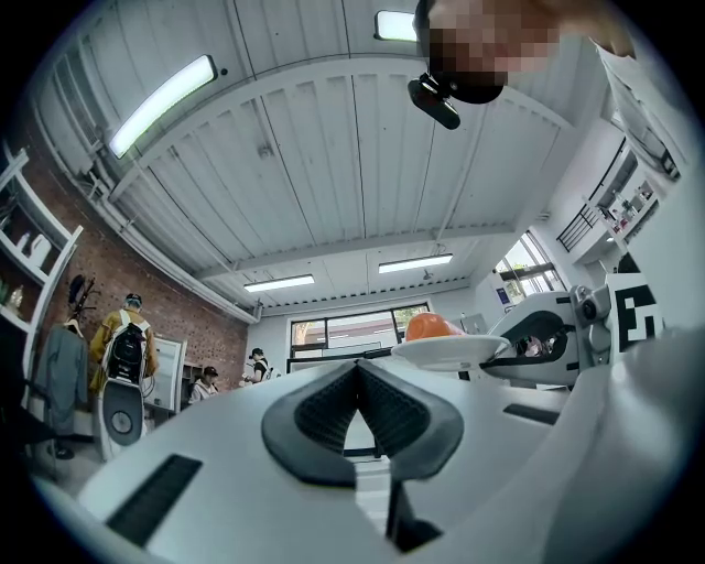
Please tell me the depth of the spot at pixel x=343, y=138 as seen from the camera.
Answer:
About 3.9ft.
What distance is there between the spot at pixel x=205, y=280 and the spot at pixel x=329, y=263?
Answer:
Close to 7.1ft.
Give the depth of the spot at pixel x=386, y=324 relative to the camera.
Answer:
It's about 12.4ft away.
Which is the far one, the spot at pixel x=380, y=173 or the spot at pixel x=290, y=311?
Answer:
The more distant is the spot at pixel x=290, y=311.
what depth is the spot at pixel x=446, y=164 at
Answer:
About 4.6ft.
